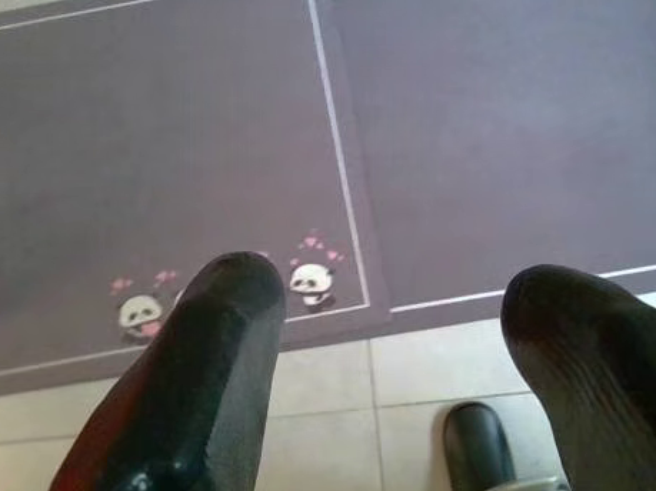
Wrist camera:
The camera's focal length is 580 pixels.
distance from camera to the spot at pixel (362,163)? Round it. Answer: Depth: 68 centimetres.
Please give distance of the spot at pixel (362,163) from the spot at pixel (235,56). Round it. Answer: Estimated: 20 centimetres.
Give me the range from the camera to the spot at pixel (149,256). Round it. Answer: It's about 69 centimetres away.
